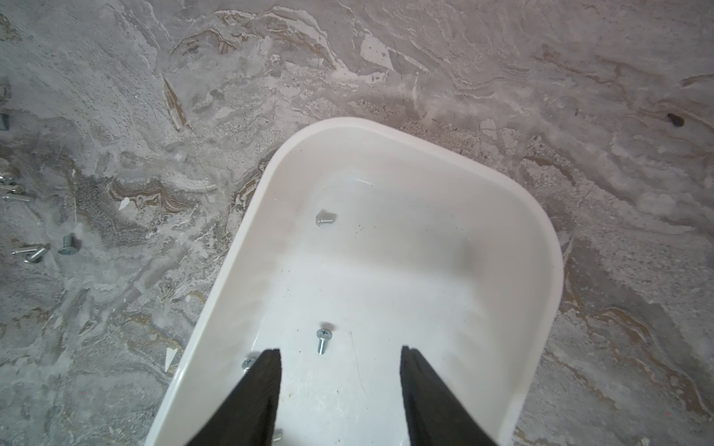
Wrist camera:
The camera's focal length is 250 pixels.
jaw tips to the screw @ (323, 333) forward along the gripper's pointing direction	0.07 meters.
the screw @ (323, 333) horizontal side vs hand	Left.
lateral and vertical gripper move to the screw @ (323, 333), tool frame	Left: 0.02 meters, down: 0.07 meters.
